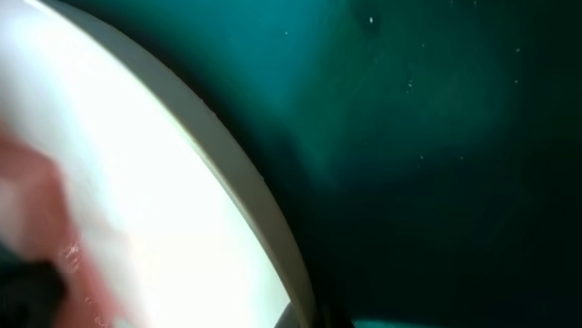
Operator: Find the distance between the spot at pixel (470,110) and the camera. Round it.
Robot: 7cm
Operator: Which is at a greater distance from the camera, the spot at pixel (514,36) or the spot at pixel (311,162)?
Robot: the spot at pixel (311,162)
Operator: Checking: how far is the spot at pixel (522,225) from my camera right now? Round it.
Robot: 7cm
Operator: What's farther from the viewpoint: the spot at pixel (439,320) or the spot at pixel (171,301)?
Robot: the spot at pixel (171,301)
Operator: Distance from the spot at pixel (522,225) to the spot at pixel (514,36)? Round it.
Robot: 3cm
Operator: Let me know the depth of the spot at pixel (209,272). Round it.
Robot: 11cm
